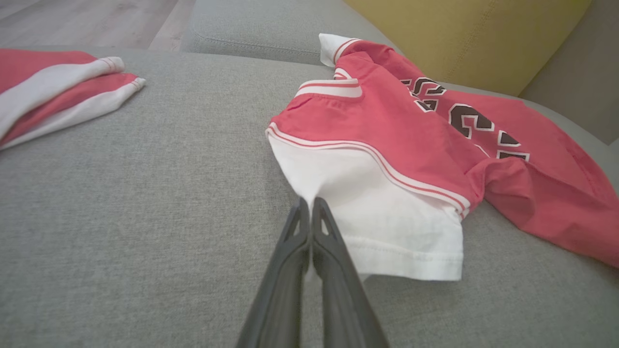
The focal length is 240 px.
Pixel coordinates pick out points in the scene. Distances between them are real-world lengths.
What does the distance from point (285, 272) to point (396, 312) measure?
0.10 m

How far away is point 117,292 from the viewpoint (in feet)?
0.36

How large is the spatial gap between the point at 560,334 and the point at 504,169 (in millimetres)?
117

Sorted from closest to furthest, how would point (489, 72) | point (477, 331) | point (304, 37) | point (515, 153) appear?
point (477, 331)
point (515, 153)
point (304, 37)
point (489, 72)

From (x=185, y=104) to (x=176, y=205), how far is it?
110 millimetres

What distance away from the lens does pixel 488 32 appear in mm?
499

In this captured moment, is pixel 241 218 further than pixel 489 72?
No

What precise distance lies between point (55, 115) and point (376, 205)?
23.4 centimetres

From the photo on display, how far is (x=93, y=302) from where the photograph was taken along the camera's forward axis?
0.342 ft

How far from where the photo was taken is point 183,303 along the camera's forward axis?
0.11 m

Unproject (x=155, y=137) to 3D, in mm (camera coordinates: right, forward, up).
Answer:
(-115, 174, 35)

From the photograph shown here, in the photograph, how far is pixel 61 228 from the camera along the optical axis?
0.395ft

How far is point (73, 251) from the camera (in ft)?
0.38

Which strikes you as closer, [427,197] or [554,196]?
[427,197]

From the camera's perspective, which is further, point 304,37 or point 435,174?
point 304,37

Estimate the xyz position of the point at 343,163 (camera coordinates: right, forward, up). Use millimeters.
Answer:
(23, 160, 14)

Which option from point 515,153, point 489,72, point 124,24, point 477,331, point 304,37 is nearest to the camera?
point 477,331

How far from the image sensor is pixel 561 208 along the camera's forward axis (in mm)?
187

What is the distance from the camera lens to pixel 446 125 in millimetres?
191

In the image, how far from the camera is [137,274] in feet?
0.38

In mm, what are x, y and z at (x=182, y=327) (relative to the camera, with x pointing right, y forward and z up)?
(-59, 106, -66)

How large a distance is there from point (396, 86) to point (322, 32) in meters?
0.40

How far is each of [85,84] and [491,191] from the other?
0.34m
